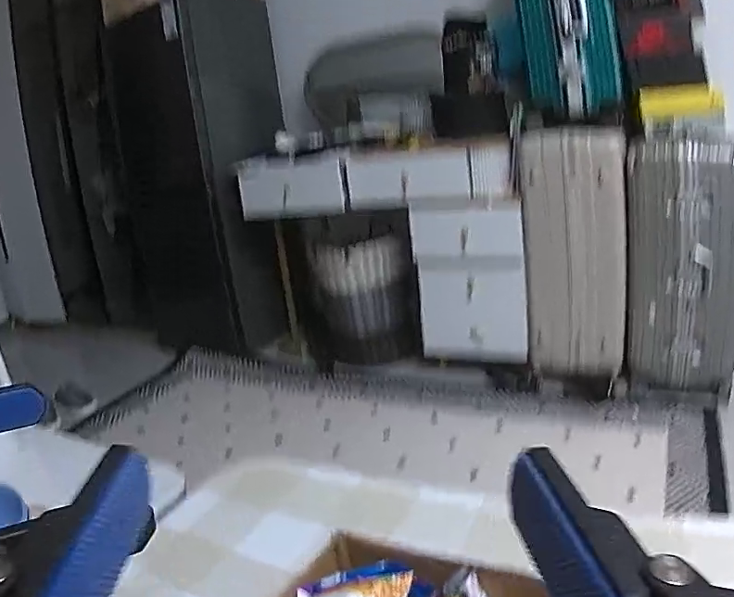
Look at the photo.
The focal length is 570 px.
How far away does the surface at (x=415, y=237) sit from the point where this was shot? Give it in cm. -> roughly 193.7 centimetres
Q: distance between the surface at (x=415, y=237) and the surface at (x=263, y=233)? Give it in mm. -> roughly 783 millimetres
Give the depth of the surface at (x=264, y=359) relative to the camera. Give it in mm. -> roughly 2482 millimetres
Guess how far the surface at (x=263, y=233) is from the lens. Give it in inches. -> roughly 95.4 inches
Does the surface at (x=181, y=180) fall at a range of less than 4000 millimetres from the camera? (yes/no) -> yes
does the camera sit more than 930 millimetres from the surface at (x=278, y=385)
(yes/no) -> yes
